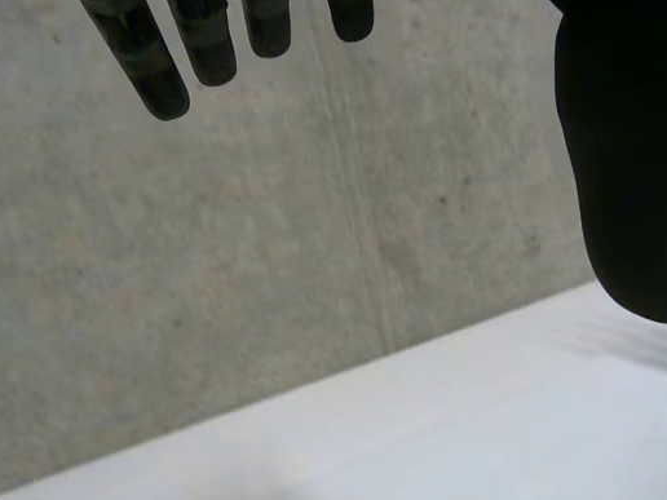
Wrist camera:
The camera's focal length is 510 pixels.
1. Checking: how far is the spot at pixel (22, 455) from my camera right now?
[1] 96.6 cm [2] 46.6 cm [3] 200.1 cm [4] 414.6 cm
2
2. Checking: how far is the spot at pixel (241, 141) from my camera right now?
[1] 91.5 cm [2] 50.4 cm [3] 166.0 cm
2
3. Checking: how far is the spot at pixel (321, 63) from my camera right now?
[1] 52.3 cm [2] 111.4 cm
1
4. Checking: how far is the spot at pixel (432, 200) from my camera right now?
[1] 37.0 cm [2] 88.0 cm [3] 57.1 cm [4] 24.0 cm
3
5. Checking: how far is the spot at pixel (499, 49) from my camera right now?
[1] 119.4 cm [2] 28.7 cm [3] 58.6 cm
3
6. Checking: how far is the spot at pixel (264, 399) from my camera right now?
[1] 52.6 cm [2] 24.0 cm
1
